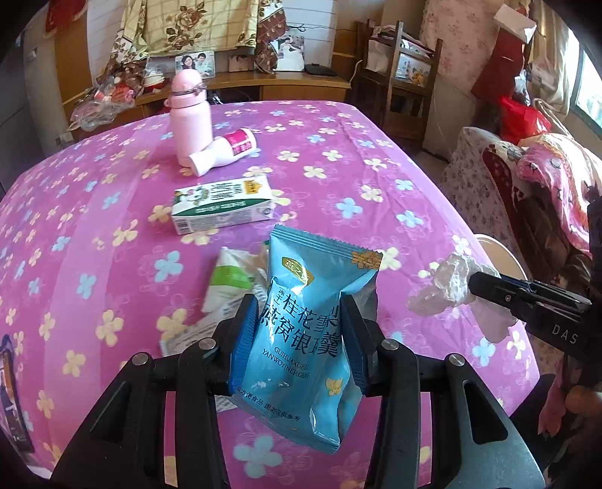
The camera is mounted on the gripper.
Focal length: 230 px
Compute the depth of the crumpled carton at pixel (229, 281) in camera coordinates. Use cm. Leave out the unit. 20.4
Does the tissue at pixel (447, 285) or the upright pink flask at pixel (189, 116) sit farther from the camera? upright pink flask
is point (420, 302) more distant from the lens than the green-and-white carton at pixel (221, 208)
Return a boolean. false
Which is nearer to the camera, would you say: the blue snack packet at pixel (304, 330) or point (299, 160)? blue snack packet at pixel (304, 330)
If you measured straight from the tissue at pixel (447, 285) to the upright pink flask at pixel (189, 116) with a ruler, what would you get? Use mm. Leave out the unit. 377
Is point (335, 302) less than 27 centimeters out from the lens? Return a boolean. true
